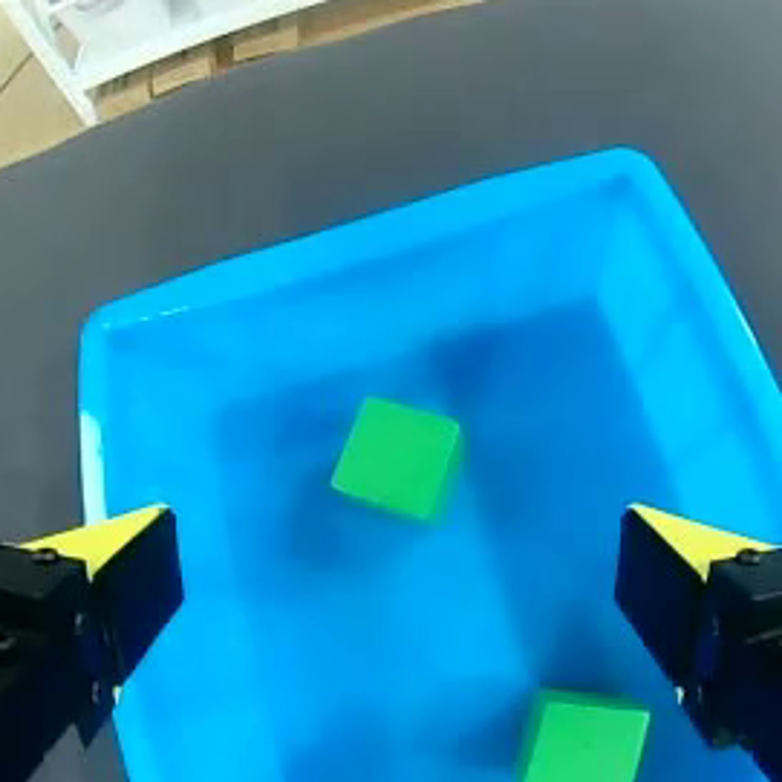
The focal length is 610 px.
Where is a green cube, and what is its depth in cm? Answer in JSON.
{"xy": [396, 466], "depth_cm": 16.5}
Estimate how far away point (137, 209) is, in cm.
27.4
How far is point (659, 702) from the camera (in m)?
0.149
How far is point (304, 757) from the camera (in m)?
0.154
